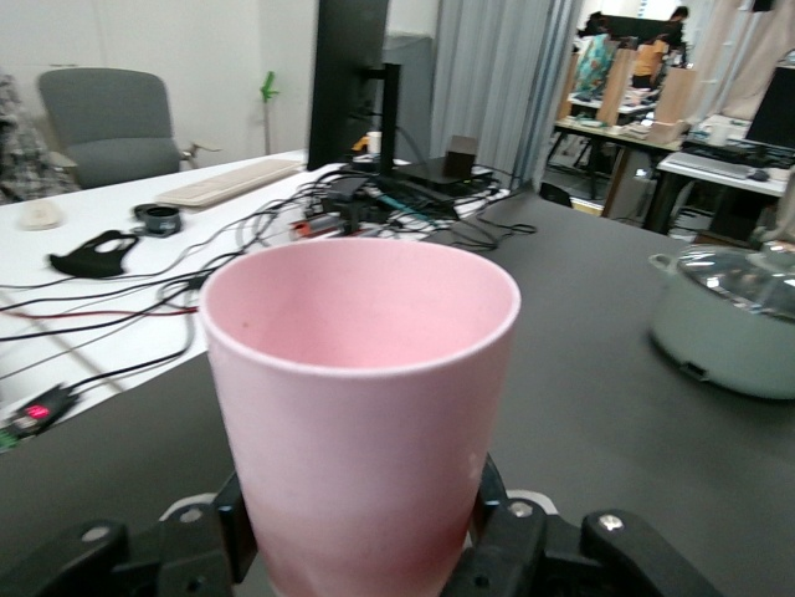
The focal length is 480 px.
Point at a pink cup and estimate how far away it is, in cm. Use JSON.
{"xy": [360, 351], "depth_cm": 14.1}
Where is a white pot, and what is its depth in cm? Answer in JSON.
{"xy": [724, 316], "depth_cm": 64.1}
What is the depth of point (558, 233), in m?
1.159
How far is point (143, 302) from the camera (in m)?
0.722
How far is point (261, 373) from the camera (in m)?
0.080
